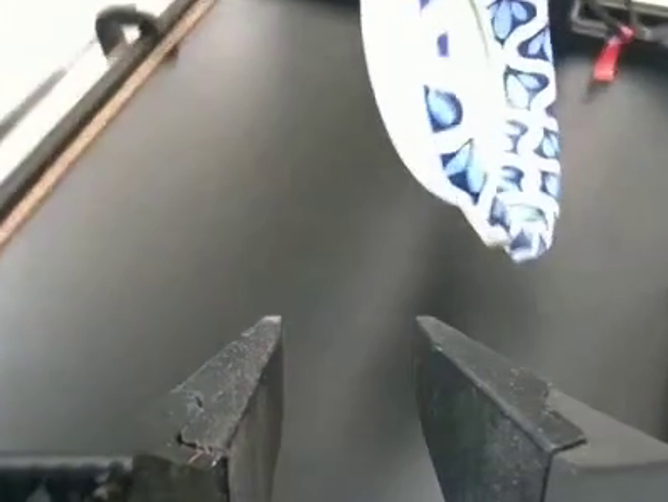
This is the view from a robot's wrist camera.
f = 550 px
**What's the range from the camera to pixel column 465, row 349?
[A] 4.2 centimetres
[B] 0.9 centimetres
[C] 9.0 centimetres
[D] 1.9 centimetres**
[C] 9.0 centimetres

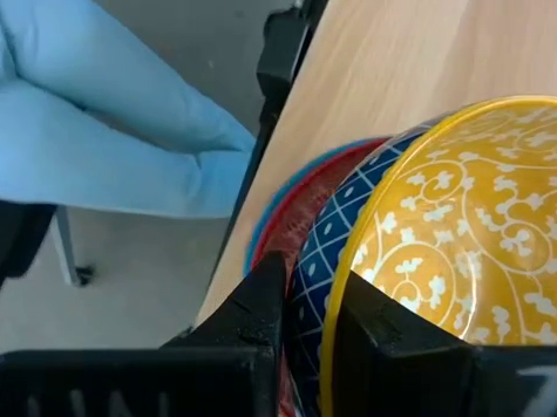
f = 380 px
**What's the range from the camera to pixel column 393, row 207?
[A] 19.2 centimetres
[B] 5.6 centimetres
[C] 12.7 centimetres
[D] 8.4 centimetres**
[C] 12.7 centimetres

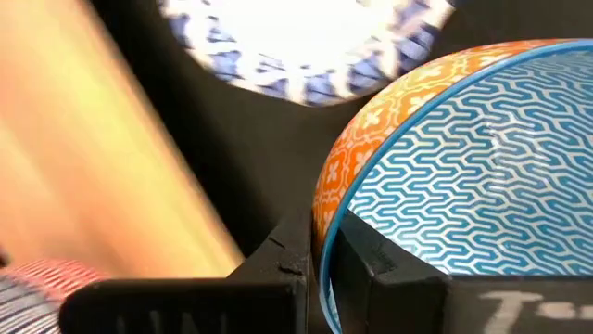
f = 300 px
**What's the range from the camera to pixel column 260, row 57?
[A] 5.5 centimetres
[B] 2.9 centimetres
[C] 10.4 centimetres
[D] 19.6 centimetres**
[D] 19.6 centimetres

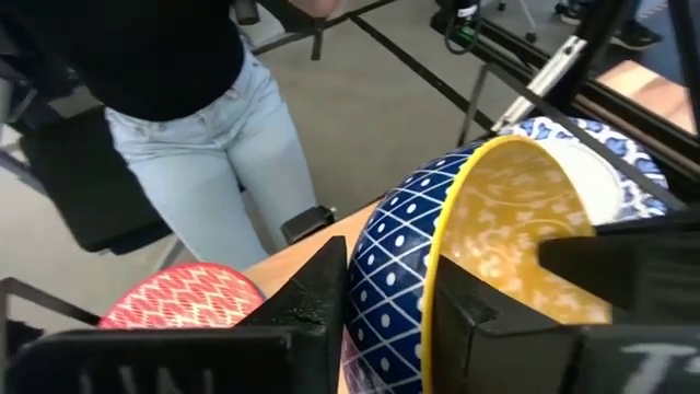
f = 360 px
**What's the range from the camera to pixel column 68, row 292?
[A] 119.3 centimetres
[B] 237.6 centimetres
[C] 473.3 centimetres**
[A] 119.3 centimetres

